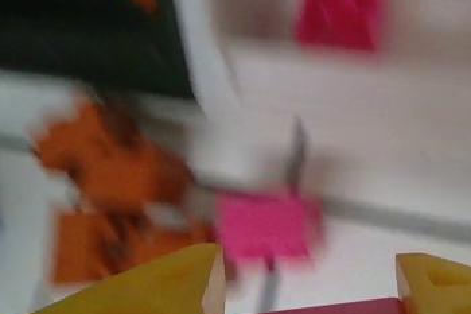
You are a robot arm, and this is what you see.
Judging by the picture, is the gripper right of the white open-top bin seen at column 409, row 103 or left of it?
left
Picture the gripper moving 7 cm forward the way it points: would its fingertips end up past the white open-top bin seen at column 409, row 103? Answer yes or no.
no
